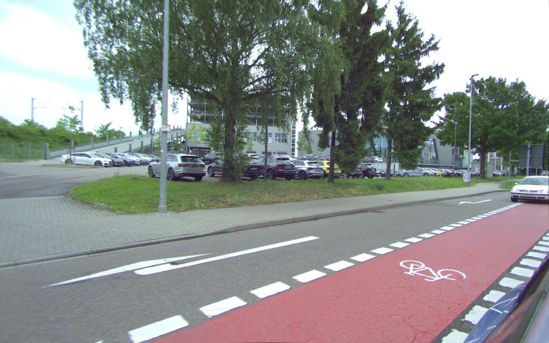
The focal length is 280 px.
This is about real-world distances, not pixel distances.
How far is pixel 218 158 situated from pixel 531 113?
40534mm

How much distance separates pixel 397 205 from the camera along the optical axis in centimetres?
1228

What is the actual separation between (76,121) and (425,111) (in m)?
30.5

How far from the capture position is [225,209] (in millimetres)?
8877

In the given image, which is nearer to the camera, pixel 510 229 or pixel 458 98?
pixel 510 229

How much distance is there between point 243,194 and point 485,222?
25.5ft

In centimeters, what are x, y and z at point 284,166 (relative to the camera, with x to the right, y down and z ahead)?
(93, -10, 1854)

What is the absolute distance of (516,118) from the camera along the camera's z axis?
34324 millimetres

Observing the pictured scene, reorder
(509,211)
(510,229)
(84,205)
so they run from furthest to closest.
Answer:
(509,211) > (84,205) > (510,229)

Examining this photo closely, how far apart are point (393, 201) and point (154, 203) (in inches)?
389

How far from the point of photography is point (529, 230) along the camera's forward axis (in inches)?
289

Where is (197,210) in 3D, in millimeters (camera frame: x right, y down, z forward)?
(-2188, 1214, 8430)

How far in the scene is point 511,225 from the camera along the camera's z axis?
26.4 feet

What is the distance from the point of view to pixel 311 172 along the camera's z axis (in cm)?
1961

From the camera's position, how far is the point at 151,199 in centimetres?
904

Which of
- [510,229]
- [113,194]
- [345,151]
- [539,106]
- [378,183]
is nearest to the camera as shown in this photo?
[510,229]

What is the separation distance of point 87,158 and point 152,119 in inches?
825

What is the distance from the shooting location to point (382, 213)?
10.1 metres

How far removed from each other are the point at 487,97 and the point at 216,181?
40278 millimetres

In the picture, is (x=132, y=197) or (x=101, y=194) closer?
(x=132, y=197)

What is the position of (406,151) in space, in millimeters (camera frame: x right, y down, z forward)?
(9835, -1162, 20620)

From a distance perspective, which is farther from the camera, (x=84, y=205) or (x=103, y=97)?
(x=103, y=97)

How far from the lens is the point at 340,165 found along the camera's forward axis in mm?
14885
